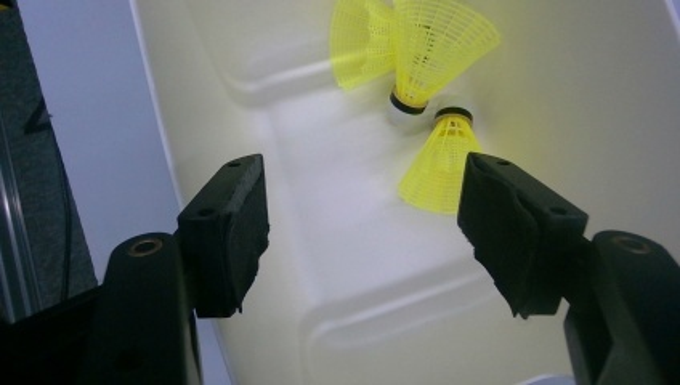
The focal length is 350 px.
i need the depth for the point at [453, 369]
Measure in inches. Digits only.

9.9

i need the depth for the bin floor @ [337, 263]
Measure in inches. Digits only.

9.8

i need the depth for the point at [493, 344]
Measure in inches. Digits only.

10.0

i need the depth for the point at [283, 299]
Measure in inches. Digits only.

9.7

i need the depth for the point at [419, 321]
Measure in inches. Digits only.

9.9

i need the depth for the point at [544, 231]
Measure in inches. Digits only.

2.9

